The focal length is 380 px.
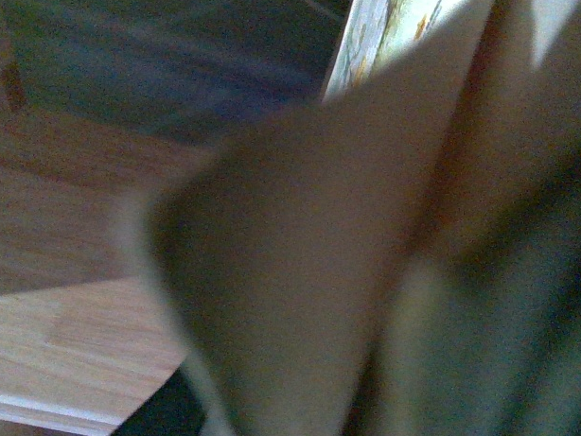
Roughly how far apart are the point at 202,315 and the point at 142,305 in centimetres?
23.2

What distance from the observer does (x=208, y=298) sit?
3.31 inches

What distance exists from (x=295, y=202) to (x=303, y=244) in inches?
0.44

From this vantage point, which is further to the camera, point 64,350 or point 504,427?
point 64,350

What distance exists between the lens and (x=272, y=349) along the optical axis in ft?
0.268

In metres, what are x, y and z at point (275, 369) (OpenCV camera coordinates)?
(-0.003, 0.033, 0.081)

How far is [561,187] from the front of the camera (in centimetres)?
10.1

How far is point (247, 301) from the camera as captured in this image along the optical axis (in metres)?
0.085

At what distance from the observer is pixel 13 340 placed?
0.800 ft

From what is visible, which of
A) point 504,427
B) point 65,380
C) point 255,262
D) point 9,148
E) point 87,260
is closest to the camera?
point 504,427

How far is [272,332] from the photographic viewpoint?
83mm

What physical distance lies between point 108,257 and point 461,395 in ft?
0.984

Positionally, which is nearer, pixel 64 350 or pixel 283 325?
pixel 283 325

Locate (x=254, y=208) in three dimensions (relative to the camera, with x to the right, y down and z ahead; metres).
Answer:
(-0.009, -0.002, 0.095)

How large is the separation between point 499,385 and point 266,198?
64 millimetres

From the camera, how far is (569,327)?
97 mm

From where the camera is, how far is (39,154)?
37.6 cm

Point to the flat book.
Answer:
(385, 36)
